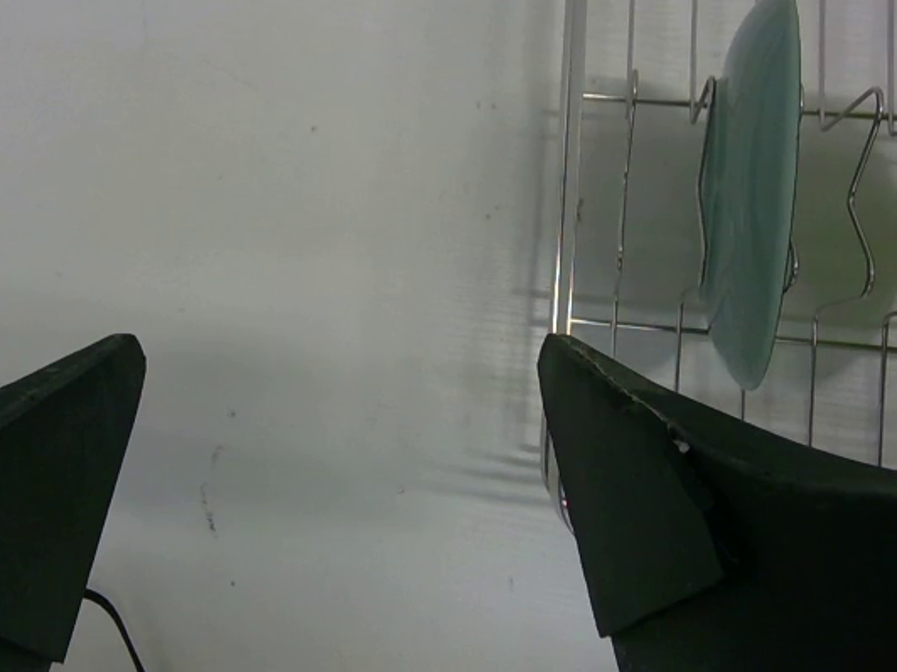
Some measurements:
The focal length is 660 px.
the blue plate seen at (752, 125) offset left or right of the fingertips - 0.124 m to the right
the rack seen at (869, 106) sideways distance from gripper - 0.258 m to the right
